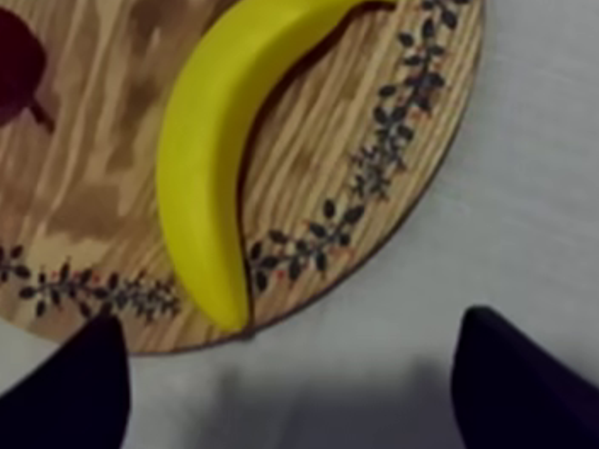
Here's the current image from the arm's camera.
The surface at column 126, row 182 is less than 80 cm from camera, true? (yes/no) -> yes
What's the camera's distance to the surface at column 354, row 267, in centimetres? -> 27 cm
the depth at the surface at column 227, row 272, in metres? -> 0.26 m
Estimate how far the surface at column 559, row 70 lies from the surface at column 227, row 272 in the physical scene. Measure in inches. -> 7 in
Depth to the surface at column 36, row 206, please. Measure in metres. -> 0.31 m
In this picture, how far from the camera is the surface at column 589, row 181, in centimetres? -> 26 cm
